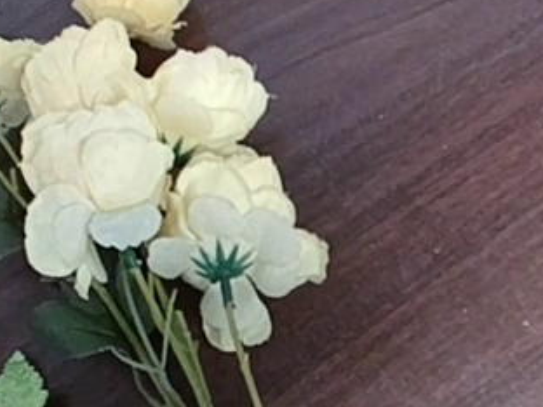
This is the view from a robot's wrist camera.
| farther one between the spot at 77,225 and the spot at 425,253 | the spot at 425,253 |
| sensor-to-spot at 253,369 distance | 8.2 in |
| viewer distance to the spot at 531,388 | 7.6 in |
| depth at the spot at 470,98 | 9.3 in |
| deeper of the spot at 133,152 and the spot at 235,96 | the spot at 235,96 |
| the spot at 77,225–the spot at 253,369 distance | 3.2 in |
